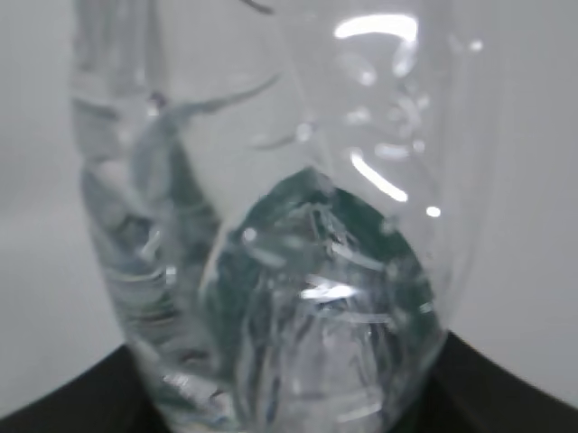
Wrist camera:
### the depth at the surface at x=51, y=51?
24.5 cm

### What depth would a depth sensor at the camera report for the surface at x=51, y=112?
24.0 cm

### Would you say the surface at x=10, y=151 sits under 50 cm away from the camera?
yes

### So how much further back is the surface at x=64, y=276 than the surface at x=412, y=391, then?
15.0 cm

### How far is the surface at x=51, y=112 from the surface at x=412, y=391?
23.3 cm

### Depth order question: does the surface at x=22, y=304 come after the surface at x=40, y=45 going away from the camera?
no

